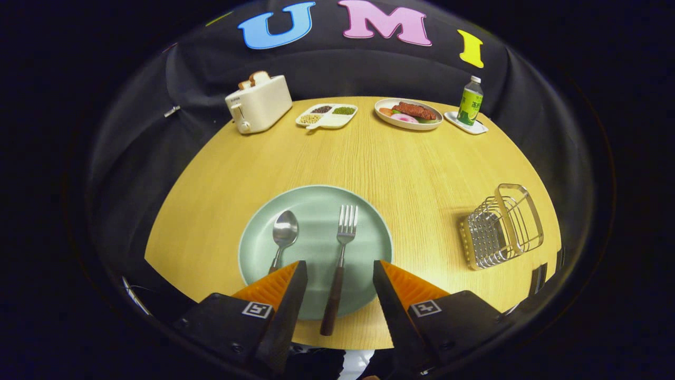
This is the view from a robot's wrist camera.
Q1. Estimate the camera's range to the spot at (x=470, y=108). Reply in plain English.
A1. The depth of the spot at (x=470, y=108) is 32.7 cm.

Q2. Please verify whether the lens is less than 4 cm from the spot at (x=271, y=302). (Y/N)
A2. N

Q3. From where this photo was taken, how far away is the spot at (x=339, y=121)? Reply in plain English.
A3. The camera depth at the spot at (x=339, y=121) is 41.0 cm.

Q4. How far away from the viewer does the spot at (x=481, y=263) sit? Reply in plain English.
A4. The spot at (x=481, y=263) lies at roughly 15.3 cm from the camera.

Q5. For this image, determine the depth of the spot at (x=237, y=229). Reply in plain English.
A5. The spot at (x=237, y=229) appears at a camera distance of 24.2 cm.

